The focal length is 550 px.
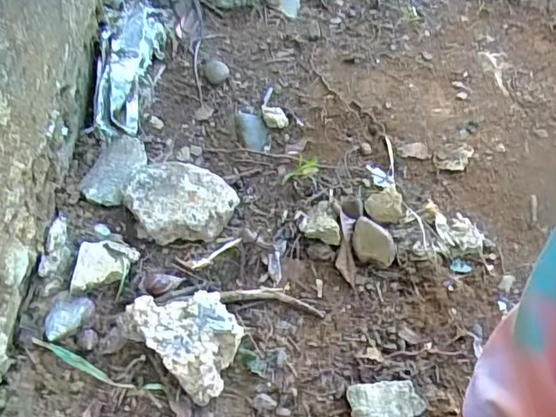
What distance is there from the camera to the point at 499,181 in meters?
0.653

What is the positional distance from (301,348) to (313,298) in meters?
0.061

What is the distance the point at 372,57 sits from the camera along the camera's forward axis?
2.624 feet

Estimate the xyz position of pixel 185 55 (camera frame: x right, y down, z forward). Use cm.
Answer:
(-13.9, -22.9, 81.6)

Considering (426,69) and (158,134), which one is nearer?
(158,134)

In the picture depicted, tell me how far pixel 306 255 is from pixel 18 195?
0.296 m

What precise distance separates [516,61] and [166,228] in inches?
22.61

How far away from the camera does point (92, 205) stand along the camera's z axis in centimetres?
60.7

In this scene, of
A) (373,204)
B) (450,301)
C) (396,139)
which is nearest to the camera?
(450,301)

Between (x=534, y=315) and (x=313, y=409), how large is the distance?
0.970 feet

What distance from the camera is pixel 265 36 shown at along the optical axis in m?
0.842

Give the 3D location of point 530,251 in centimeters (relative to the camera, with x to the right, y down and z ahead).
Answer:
(27.5, 4.7, 59.4)

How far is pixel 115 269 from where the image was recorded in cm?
54.6

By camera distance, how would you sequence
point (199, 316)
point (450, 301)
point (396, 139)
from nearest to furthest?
point (199, 316) < point (450, 301) < point (396, 139)

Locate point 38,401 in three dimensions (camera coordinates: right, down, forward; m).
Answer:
(-0.205, 0.166, 0.468)

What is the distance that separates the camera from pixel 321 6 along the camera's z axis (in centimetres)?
89.7

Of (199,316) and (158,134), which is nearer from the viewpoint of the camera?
(199,316)

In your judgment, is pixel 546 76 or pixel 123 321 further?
pixel 546 76

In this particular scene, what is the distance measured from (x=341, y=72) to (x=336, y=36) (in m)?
0.086

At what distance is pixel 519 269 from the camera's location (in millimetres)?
581

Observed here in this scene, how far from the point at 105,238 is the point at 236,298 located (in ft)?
0.516

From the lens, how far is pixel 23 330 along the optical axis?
0.495 metres

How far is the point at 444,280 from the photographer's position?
22.41 inches
